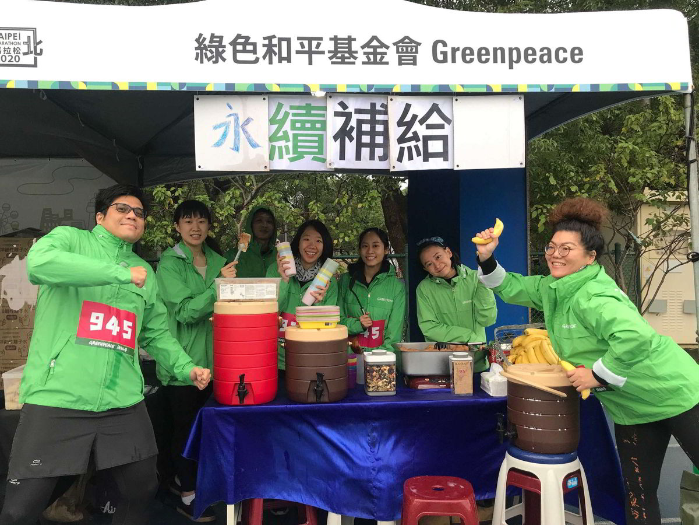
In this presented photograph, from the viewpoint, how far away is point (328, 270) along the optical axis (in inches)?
108

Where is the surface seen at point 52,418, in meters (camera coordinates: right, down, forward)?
(-1.16, 0.61, 1.92)

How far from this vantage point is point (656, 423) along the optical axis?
2223mm

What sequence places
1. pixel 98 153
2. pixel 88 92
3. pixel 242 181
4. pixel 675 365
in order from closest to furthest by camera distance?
pixel 675 365
pixel 88 92
pixel 98 153
pixel 242 181

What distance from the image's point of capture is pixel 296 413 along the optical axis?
240 cm

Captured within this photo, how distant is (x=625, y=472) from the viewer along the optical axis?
231 centimetres

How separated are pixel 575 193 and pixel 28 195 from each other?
611 centimetres

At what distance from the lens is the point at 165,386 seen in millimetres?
3129

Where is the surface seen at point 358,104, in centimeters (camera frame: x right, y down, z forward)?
(5, -80, 251)

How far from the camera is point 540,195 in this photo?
6730 mm

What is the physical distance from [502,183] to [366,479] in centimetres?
276

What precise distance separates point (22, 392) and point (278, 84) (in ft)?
5.68

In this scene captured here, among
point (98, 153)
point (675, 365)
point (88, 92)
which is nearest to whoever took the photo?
point (675, 365)

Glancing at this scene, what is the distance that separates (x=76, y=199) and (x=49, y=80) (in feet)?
7.29

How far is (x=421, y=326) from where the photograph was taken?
3.16 m

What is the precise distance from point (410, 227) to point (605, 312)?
2.96 metres

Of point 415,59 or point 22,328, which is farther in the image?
point 22,328

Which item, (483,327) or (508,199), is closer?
(483,327)

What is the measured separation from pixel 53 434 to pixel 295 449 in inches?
41.7

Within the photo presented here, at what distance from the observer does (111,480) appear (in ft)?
9.56

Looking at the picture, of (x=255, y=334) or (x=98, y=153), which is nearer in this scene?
(x=255, y=334)

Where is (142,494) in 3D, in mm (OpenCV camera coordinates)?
(-895, 1001, 2137)

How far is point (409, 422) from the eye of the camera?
247cm
